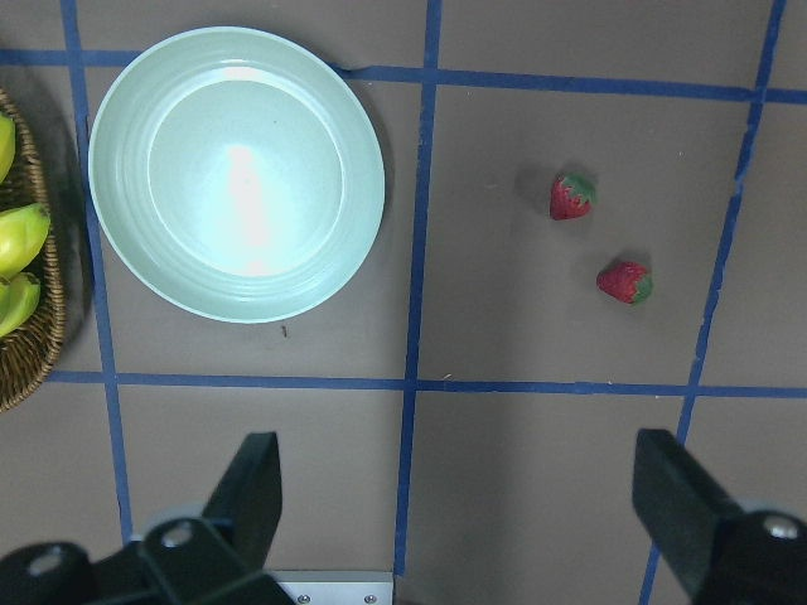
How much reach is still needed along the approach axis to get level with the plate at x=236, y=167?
27.1 centimeters.

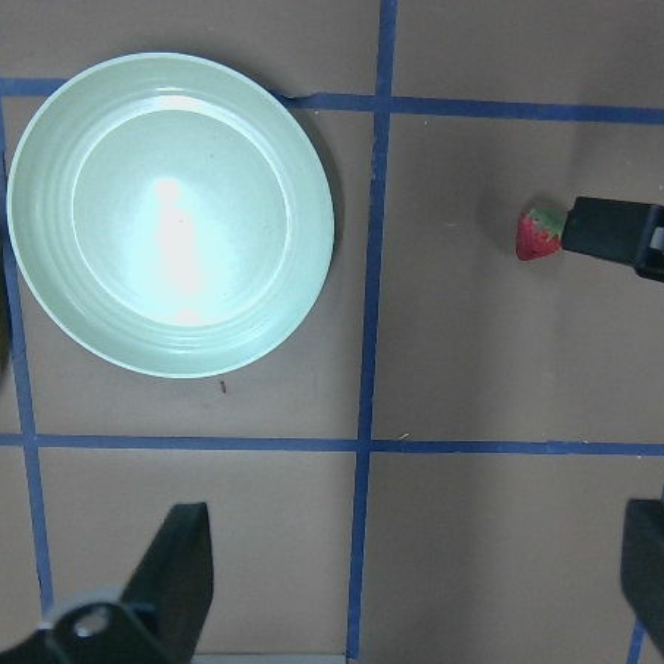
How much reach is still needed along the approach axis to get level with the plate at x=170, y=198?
29.1 centimeters.

